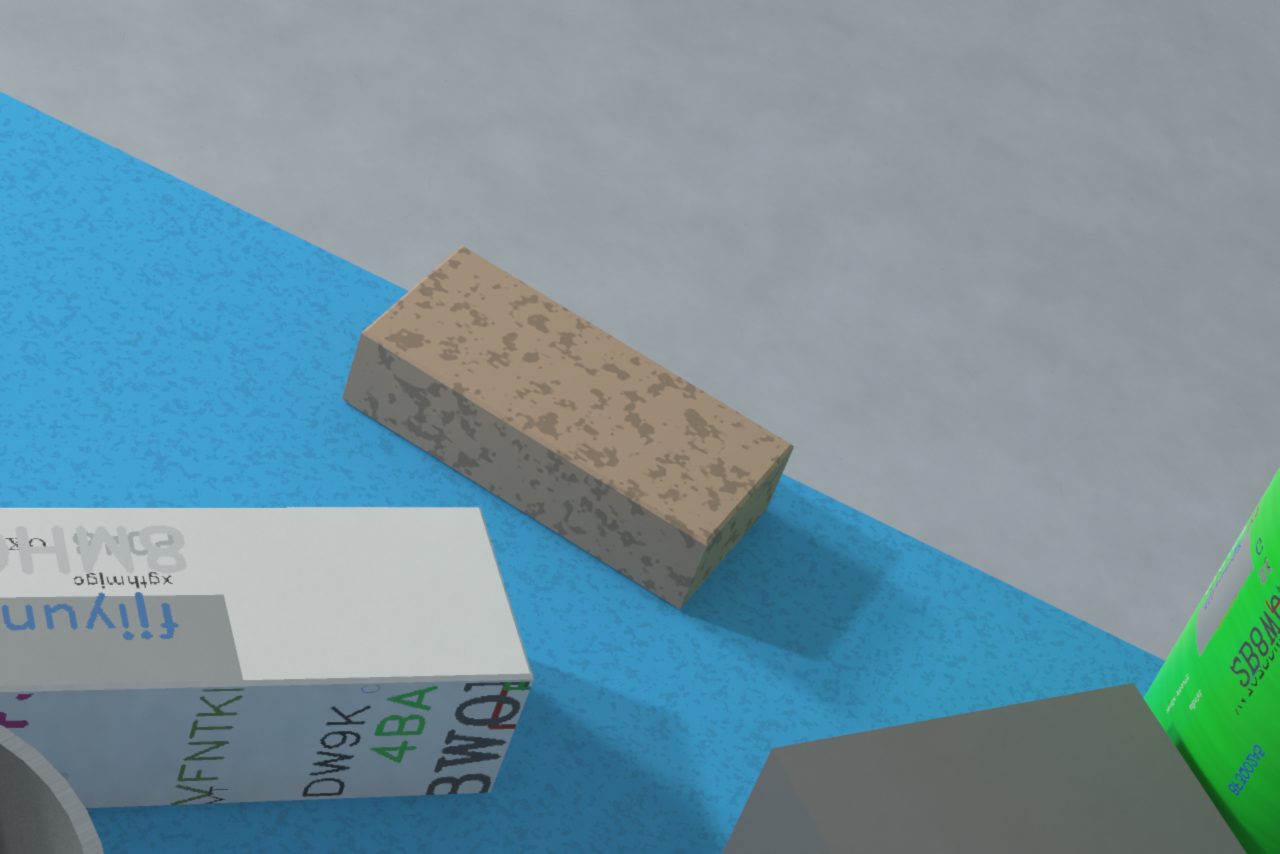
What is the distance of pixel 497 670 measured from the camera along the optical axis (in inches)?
22.81

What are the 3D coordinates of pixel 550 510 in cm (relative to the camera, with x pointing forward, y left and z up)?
(65.9, 1.9, -1.8)

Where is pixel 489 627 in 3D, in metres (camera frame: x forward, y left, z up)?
(0.587, 0.029, -0.038)

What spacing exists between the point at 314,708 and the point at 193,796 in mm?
31

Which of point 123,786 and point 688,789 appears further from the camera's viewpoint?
point 688,789

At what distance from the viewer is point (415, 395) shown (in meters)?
0.661

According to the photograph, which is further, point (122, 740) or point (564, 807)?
point (564, 807)

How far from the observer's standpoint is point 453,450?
2.179ft

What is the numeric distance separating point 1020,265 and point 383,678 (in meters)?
1.714

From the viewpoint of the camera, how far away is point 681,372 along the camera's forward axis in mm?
2052

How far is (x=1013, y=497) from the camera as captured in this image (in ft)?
6.743

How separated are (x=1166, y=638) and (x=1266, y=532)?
144.5 centimetres

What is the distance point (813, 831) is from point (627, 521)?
4.68 inches

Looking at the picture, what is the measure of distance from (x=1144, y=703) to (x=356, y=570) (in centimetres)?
15.5

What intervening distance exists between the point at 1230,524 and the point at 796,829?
159.0cm

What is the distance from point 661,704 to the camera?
635 mm

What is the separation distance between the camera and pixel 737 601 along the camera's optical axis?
2.175ft

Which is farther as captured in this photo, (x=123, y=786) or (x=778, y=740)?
(x=778, y=740)

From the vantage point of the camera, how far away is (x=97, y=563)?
22.46 inches

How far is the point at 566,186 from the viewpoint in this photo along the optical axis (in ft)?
7.094

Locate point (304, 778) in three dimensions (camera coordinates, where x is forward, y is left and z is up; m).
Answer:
(0.585, 0.064, -0.067)
